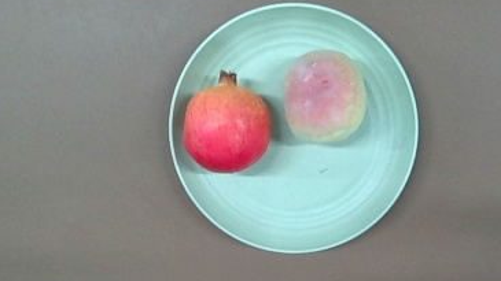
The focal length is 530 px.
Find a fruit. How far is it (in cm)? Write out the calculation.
Pixel: (227, 124)
Endpoints: (193, 156), (260, 97)
Size in the image = sqrt((260 - 193)^2 + (156 - 97)^2) = 89 px
Real size: about 7.6 cm
Depth = focal length * real size / size in the image = 530 * 7.6 / 89 = 45.3 cm
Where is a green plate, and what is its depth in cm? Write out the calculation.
Pixel: (309, 196)
Endpoints: (205, 39), (382, 216)
Size in the image = sqrt((382 - 205)^2 + (216 - 39)^2) = 250 px
Real size: about 22.7 cm
Depth = focal length * real size / size in the image = 530 * 22.7 / 250 = 48.1 cm
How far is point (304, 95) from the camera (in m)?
0.432
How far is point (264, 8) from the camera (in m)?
0.462
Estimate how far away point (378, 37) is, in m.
0.458
